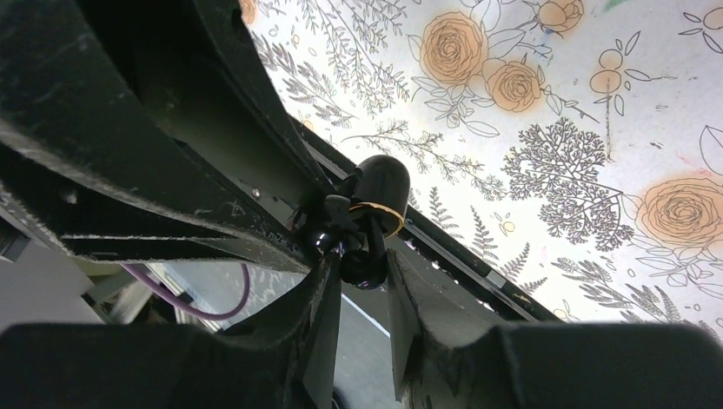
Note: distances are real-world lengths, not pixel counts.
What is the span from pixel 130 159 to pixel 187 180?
1.6 centimetres

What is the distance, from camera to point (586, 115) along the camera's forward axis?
0.620 feet

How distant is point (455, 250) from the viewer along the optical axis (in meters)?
0.286

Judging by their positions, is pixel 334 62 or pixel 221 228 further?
pixel 334 62

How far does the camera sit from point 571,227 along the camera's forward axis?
0.727 feet

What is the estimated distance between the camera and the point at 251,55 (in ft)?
0.354

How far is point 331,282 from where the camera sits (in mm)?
109

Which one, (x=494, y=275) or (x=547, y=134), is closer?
(x=547, y=134)

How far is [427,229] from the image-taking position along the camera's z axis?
0.292 metres

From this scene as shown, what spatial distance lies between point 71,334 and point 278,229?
88 mm

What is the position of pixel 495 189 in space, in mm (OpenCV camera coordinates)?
(86, -9, 239)

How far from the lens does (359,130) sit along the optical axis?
0.282 m

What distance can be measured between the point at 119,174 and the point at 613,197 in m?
0.223

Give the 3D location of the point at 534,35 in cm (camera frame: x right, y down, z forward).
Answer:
(8.6, -8.4, 18.6)

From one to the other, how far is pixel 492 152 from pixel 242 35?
16.9 cm

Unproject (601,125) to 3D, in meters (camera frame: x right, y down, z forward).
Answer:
(0.121, -0.040, 0.187)

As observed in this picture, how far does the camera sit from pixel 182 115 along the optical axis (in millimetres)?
119

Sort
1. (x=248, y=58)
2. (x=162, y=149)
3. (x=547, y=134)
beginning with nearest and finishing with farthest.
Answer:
(x=162, y=149)
(x=248, y=58)
(x=547, y=134)

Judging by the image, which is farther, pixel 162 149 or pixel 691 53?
pixel 691 53

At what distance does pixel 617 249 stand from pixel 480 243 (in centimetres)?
8.3

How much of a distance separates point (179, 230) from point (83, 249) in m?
0.032

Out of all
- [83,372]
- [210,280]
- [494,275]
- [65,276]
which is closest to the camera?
[83,372]

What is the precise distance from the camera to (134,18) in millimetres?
90
